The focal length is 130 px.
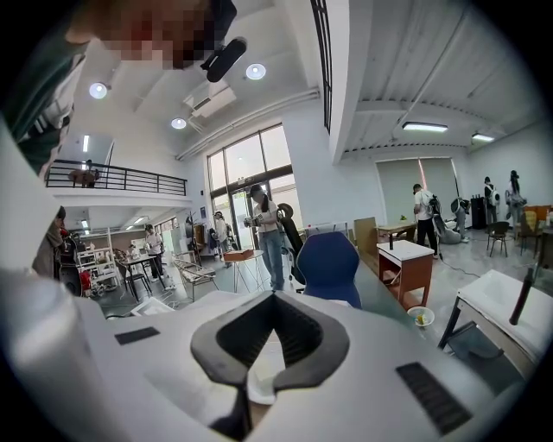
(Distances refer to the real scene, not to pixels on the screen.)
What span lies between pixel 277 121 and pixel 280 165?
1594mm

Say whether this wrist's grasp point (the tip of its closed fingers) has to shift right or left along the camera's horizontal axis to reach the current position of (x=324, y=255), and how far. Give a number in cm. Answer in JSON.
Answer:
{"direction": "right", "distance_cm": 35.3}

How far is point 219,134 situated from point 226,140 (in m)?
0.334

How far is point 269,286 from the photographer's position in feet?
6.465

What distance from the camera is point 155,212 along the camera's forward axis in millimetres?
4602

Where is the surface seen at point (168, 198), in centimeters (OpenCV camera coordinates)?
(-390.0, -98.9, 389.7)

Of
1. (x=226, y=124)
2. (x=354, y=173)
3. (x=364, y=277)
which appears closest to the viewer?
(x=364, y=277)

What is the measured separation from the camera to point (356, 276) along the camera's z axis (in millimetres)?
1755

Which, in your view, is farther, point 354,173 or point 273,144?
point 273,144

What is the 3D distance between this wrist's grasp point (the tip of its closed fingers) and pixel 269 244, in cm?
162.9

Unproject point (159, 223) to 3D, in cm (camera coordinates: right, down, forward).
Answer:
(-652.2, -12.5, 583.7)

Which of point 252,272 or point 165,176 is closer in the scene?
point 252,272

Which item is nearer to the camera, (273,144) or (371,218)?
(371,218)

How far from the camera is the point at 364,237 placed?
2995 mm

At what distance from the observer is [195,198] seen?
4.702 meters

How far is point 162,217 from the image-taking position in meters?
5.515

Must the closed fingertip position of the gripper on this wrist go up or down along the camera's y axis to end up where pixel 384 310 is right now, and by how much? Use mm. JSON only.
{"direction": "down", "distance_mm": 761}

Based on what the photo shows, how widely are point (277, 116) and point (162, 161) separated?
463.1cm

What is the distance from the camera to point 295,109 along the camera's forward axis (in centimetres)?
334.0

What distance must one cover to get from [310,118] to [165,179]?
5537mm

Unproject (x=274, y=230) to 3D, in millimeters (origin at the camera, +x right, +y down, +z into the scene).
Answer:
(-32, 75, 1735)

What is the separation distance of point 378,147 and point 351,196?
1608 mm

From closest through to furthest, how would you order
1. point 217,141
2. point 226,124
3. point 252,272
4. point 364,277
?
point 364,277, point 252,272, point 226,124, point 217,141

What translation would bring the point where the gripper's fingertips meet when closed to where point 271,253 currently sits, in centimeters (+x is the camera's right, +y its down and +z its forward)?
(-5.9, 32.2, 161.0)

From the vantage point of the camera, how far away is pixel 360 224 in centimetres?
300.2

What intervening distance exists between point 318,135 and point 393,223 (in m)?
3.182

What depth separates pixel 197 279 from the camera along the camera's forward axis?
1.238 m
